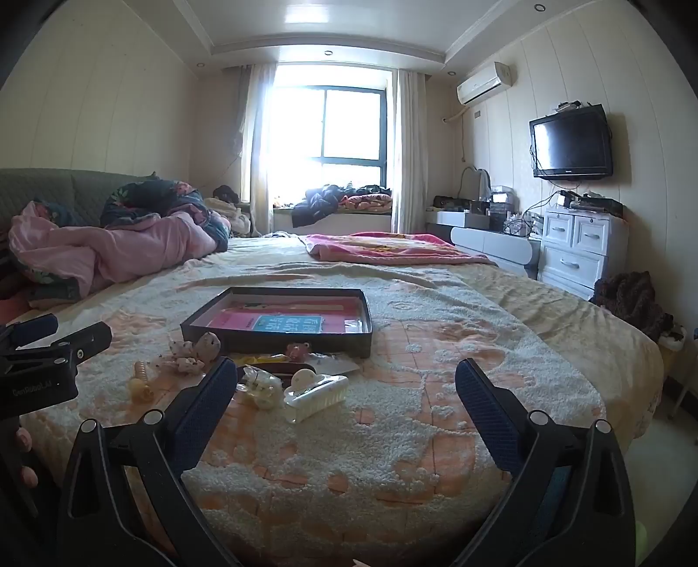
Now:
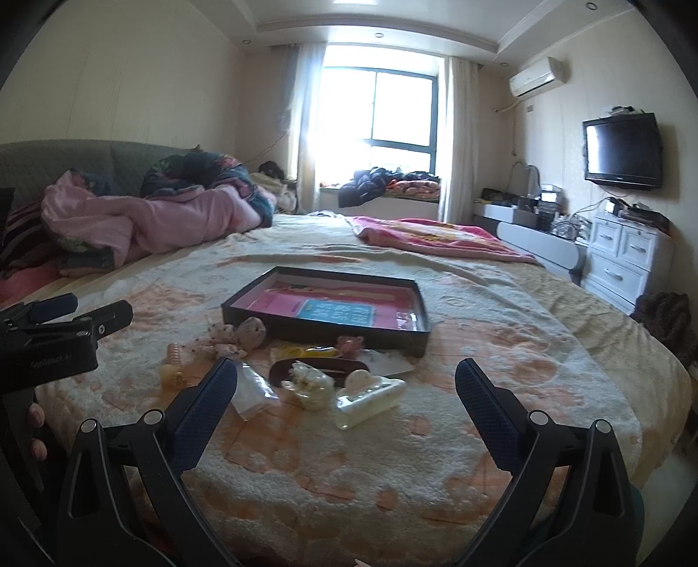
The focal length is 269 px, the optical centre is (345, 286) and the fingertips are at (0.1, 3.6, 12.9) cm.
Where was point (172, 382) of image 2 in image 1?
[141, 395]
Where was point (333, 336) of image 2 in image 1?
[283, 344]
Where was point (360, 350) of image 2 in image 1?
[307, 354]
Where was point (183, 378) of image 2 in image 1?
[150, 391]
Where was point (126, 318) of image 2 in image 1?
[104, 340]
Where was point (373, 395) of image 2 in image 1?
[317, 391]
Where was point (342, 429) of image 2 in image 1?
[292, 423]
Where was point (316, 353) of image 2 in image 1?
[267, 359]
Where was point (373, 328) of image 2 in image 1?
[320, 334]
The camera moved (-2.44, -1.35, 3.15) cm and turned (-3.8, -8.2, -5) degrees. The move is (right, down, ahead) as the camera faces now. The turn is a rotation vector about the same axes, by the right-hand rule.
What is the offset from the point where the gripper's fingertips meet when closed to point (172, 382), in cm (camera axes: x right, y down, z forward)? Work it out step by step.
Same point in image 1: (141, 395)
Lens distortion: too large to triangulate
Estimated depth ≈ 23.3 cm
Right of the camera ≈ -18.8 cm
Down from the camera ≈ 10.4 cm
Offset = (right, down, depth) - fingertips = (-18.8, 10.4, 23.3) - (0.1, 3.6, 12.9) = (-18.9, 6.8, 10.4) cm
If I closed now, would that point be between the fingertips? no
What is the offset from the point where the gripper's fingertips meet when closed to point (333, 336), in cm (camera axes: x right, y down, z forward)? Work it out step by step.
Same point in image 1: (283, 344)
Lens distortion: too large to triangulate
Estimated depth ≈ 35.0 cm
Right of the camera = (x - centre x) · depth / focal length = (333 - 345) · 35.0 / 269 = -1.6 cm
Down from the camera = (y - centre y) · depth / focal length = (336 - 286) · 35.0 / 269 = 6.5 cm
Offset = (right, down, depth) - fingertips = (-1.6, 6.5, 35.0) - (0.1, 3.6, 12.9) = (-1.7, 2.9, 22.1) cm
If I closed now, would that point be between the fingertips? no
